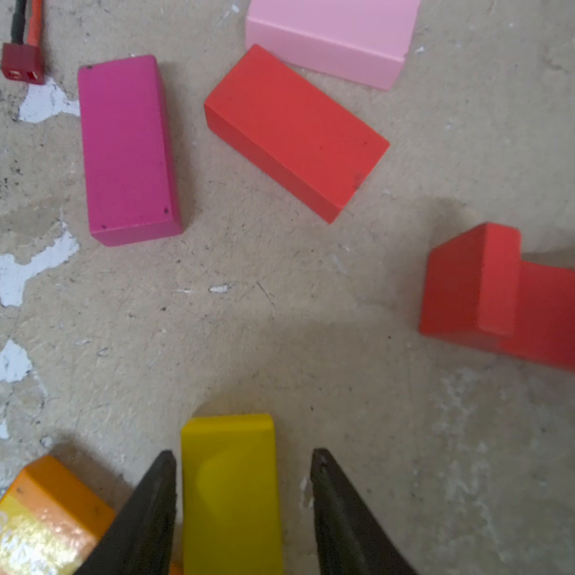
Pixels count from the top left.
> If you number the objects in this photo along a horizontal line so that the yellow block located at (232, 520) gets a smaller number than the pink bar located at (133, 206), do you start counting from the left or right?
Right.
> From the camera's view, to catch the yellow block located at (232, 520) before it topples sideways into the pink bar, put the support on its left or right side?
Left.
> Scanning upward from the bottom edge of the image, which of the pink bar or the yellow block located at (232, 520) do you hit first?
The yellow block.
